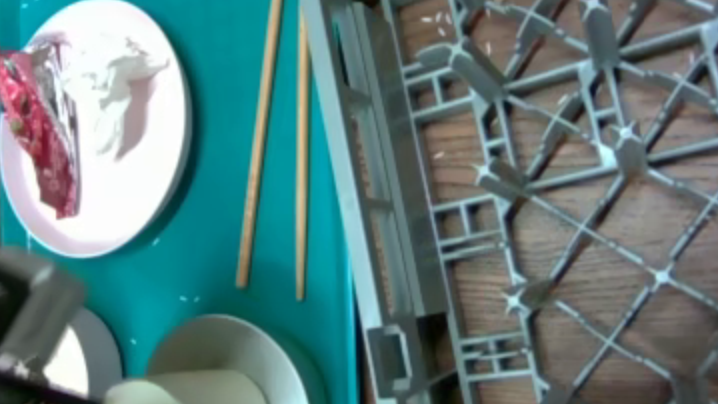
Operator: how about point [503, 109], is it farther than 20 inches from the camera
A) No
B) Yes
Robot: A)
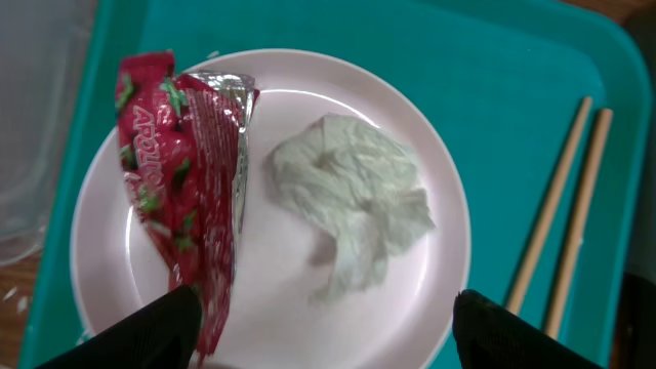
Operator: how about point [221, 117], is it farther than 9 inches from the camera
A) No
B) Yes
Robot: A)
